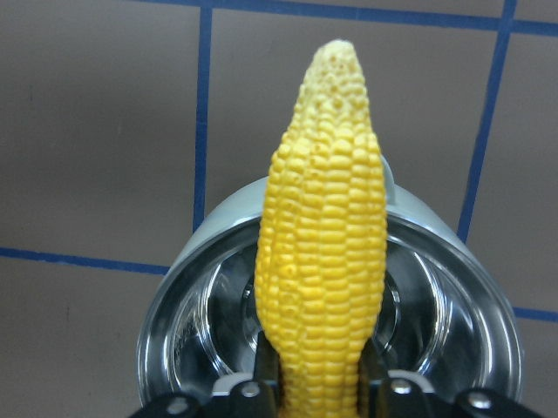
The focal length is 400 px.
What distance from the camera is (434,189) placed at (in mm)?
351

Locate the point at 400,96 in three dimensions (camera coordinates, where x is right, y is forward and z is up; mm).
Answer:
(98, 334, 93)

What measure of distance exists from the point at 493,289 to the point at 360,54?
20.6 cm

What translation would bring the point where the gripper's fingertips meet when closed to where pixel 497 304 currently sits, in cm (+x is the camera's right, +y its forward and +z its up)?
(11.4, 7.5, 0.2)

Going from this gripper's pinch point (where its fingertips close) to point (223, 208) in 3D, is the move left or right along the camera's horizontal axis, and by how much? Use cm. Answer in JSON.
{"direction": "left", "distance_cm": 5.5}

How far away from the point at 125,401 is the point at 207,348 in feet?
0.578

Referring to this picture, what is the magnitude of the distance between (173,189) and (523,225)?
0.312 metres

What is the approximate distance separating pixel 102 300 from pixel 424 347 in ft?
0.983

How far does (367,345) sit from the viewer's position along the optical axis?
0.141m

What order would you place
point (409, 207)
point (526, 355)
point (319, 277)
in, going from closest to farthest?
1. point (319, 277)
2. point (409, 207)
3. point (526, 355)

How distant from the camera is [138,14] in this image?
331 millimetres

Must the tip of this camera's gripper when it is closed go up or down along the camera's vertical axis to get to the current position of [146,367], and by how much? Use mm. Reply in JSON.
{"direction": "down", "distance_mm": 45}

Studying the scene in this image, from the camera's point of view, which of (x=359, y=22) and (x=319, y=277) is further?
(x=359, y=22)

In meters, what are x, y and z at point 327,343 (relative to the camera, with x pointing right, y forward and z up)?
(0.015, 0.137, -0.046)

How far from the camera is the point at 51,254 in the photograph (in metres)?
0.387

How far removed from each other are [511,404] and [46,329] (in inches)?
17.01

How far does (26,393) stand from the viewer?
42.7cm

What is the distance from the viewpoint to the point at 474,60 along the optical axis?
324 mm

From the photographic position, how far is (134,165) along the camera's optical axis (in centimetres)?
36.2

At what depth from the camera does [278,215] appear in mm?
141

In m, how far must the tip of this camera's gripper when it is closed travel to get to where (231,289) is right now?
0.174

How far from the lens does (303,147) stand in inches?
5.36

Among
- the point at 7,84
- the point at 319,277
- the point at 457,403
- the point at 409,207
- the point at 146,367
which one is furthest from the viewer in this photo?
the point at 7,84

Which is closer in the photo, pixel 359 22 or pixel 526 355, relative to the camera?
pixel 359 22

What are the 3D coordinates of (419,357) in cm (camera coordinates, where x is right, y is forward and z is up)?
(10.9, 32.2, -11.9)

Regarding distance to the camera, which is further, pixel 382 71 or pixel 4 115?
pixel 4 115

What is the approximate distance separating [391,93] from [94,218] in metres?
0.288
